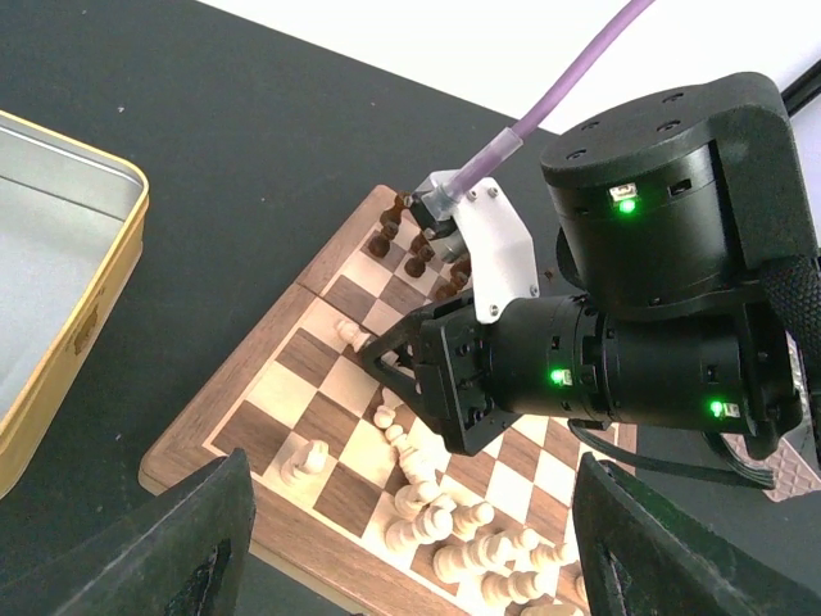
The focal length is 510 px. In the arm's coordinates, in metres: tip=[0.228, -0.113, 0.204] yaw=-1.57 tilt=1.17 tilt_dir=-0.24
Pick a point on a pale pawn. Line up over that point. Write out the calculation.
Pale pawn: pixel (503, 590)
Where the gripper would land: (215, 609)
Gap right in the image ≈ 0.139 m
Gap up in the image ≈ 0.014 m
Image right, in the arm's axes = (cos(yaw), sin(yaw)) = (cos(-1.57), sin(-1.57)) = (0.001, -1.000)
Image up, in the arm's axes = (-sin(yaw), cos(yaw)) = (1.000, 0.001)
Move = gap right × image right + gap up × image up = 0.139 × (0.001, -1.000) + 0.014 × (1.000, 0.001) = (0.014, -0.139) m
Target = tip + move = (0.228, -0.113) + (0.014, -0.139) = (0.242, -0.252) m
Length of the move = √(0.014² + (-0.139)²) = 0.140 m
Lined up already (within 0.02 m)? 0.140 ≥ 0.02, so no
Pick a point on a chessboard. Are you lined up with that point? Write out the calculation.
Chessboard: pixel (295, 388)
Where the gripper would land: (215, 609)
Gap right in the image ≈ 0.014 m
Gap up in the image ≈ 0.109 m
Image right, in the arm's axes = (cos(yaw), sin(yaw)) = (cos(-1.57), sin(-1.57)) = (0.001, -1.000)
Image up, in the arm's axes = (-sin(yaw), cos(yaw)) = (1.000, 0.001)
Move = gap right × image right + gap up × image up = 0.014 × (0.001, -1.000) + 0.109 × (1.000, 0.001) = (0.109, -0.014) m
Target = tip + move = (0.228, -0.113) + (0.109, -0.014) = (0.337, -0.127) m
Length of the move = √(0.109² + (-0.014)²) = 0.110 m
Lined up (within 0.02 m)? 0.110 ≥ 0.02, so no
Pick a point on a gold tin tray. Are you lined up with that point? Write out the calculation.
Gold tin tray: pixel (72, 199)
Where the gripper would land: (215, 609)
Gap right in the image ≈ -0.138 m
Gap up in the image ≈ 0.207 m
Image right, in the arm's axes = (cos(yaw), sin(yaw)) = (cos(-1.57), sin(-1.57)) = (0.001, -1.000)
Image up, in the arm's axes = (-sin(yaw), cos(yaw)) = (1.000, 0.001)
Move = gap right × image right + gap up × image up = -0.138 × (0.001, -1.000) + 0.207 × (1.000, 0.001) = (0.207, 0.138) m
Target = tip + move = (0.228, -0.113) + (0.207, 0.138) = (0.435, 0.025) m
Length of the move = √(0.207² + 0.138²) = 0.249 m
Lined up (within 0.02 m)? 0.249 ≥ 0.02, so no
